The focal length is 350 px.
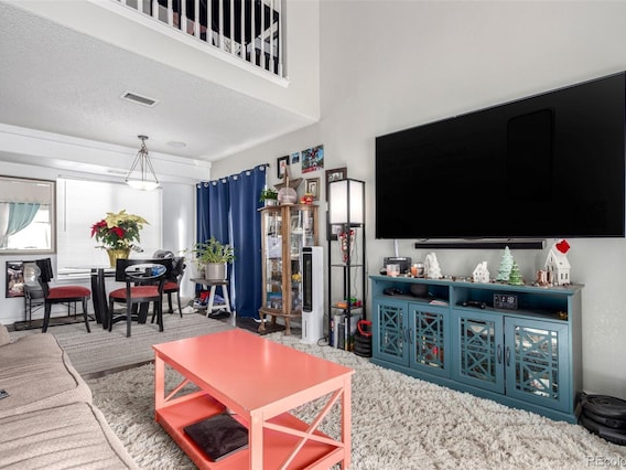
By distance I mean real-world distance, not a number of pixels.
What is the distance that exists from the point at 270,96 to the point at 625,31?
259cm

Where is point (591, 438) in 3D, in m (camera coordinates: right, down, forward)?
(1.39, 1.02, 1.77)

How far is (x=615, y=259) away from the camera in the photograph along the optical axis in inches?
82.0

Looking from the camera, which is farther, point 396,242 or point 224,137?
point 224,137

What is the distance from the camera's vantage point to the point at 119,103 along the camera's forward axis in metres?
3.23

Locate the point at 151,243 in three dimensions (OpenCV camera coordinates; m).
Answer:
(-2.67, 0.14, 5.68)

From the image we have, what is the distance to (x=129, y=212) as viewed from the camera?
547cm

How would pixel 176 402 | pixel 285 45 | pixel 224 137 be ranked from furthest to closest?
1. pixel 224 137
2. pixel 285 45
3. pixel 176 402

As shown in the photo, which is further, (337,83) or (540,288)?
(337,83)

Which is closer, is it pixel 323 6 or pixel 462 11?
pixel 462 11

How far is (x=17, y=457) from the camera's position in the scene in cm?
93

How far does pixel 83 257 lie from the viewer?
16.2 ft

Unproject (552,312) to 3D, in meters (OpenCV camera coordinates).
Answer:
(1.46, 0.47, 2.15)

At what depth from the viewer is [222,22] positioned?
3.11 metres

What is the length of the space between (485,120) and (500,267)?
103 cm

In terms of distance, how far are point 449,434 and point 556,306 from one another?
1117mm

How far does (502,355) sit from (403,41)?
2.64 metres

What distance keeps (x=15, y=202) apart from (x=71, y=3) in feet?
10.9

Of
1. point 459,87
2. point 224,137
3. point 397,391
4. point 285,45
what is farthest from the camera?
point 224,137

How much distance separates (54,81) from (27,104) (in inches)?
28.8

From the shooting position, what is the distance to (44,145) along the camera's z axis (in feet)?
13.1

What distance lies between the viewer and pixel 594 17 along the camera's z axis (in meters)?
2.13

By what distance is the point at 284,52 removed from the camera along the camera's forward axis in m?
3.56
